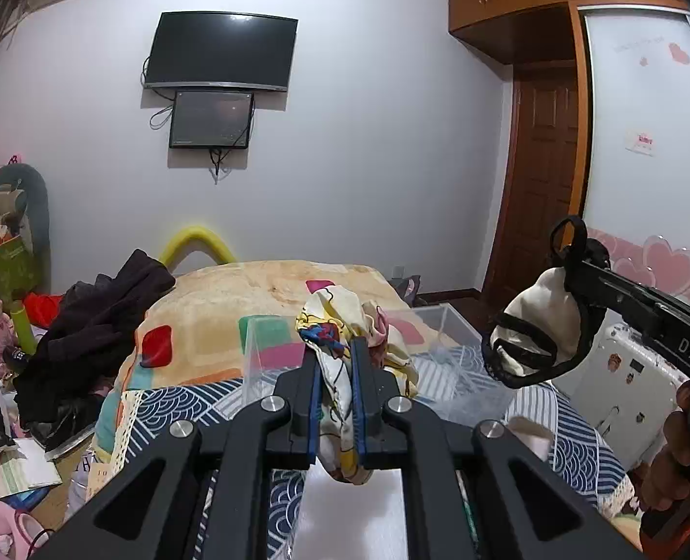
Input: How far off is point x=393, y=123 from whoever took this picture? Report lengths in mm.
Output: roughly 1577 millimetres
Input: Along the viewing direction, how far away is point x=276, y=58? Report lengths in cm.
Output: roughly 113.6 centimetres
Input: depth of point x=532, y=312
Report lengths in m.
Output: roughly 0.163 metres
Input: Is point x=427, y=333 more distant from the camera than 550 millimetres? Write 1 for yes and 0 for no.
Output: 0
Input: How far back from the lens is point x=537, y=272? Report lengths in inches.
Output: roughly 70.2 inches
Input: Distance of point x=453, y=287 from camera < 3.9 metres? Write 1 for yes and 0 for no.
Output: 1
